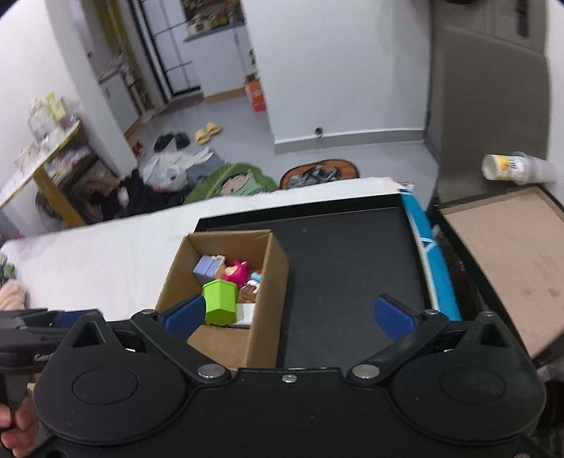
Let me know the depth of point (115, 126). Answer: That's 149.4cm.
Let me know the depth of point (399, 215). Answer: That's 46.9cm.
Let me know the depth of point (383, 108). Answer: That's 130.0cm.
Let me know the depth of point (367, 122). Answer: That's 137.7cm.
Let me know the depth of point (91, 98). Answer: That's 120.1cm.
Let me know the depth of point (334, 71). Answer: That's 116.0cm.
